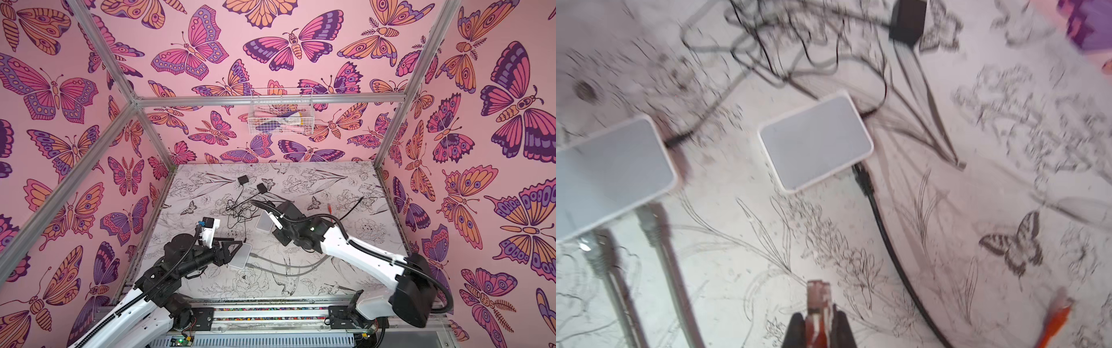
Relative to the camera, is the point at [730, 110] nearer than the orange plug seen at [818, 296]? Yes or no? no
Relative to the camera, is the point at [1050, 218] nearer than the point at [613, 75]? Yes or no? no
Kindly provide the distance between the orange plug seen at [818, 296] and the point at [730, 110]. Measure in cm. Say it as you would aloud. twenty-four centimetres
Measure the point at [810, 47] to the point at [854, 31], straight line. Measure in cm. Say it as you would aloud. six centimetres
